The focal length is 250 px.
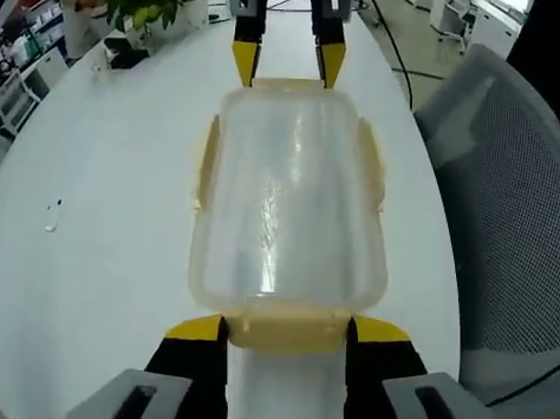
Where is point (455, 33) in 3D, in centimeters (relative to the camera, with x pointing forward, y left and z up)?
(214.8, -242.2, 243.0)

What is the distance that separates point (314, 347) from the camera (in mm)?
112

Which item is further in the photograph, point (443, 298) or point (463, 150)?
point (463, 150)

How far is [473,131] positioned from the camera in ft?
0.847

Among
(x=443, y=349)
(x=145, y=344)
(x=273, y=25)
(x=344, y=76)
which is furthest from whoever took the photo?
(x=273, y=25)

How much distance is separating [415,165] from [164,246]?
1.076ft

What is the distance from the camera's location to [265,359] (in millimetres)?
201

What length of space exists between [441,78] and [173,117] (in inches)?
100.07

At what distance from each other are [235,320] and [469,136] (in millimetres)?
362

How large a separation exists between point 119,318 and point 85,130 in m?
0.416

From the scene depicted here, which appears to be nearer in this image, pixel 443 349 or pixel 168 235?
pixel 443 349

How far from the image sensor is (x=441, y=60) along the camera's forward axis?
6.556 feet

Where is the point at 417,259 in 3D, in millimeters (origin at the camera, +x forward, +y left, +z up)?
(235, -147, -54)

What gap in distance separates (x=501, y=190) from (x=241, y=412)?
1.246 ft

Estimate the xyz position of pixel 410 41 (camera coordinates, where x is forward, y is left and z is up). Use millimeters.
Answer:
(2207, -1569, 2023)

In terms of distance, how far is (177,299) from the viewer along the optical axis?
23.3 centimetres

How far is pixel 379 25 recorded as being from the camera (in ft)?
7.889

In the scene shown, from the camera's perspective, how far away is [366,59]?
43.0 centimetres

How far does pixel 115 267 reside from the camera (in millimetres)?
252

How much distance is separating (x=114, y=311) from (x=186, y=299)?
0.101 m

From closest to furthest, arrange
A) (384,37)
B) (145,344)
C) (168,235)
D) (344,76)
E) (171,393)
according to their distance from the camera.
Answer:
1. (171,393)
2. (145,344)
3. (168,235)
4. (344,76)
5. (384,37)

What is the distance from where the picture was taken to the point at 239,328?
0.110 meters
